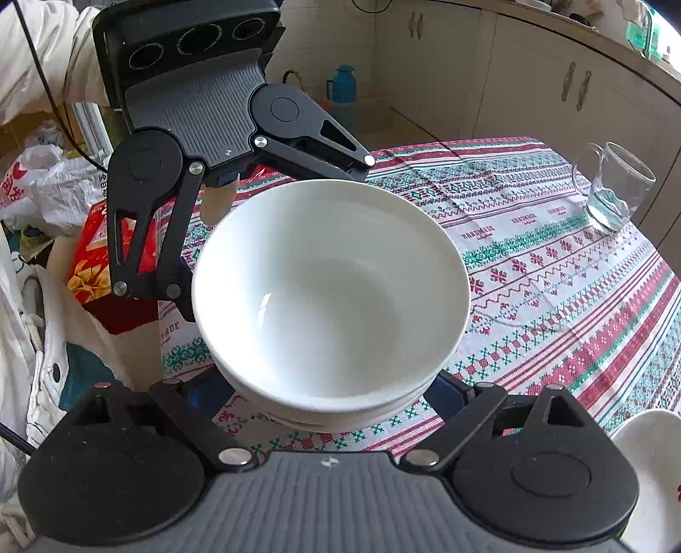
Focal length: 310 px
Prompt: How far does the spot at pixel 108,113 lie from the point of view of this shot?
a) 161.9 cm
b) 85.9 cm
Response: b) 85.9 cm

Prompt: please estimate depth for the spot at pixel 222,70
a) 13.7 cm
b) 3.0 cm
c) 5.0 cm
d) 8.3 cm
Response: a) 13.7 cm

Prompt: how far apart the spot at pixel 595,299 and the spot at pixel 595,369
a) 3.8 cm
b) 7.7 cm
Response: b) 7.7 cm

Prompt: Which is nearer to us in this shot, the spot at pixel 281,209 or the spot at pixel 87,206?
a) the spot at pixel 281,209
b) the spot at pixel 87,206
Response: a) the spot at pixel 281,209

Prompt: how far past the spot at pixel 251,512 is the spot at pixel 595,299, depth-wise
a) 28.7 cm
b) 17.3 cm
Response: b) 17.3 cm

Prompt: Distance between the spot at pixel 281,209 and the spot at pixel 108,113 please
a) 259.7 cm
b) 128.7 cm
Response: b) 128.7 cm

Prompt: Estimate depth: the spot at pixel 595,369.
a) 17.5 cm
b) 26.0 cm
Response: a) 17.5 cm

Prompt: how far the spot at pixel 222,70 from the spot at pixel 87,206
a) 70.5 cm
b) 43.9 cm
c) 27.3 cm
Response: a) 70.5 cm

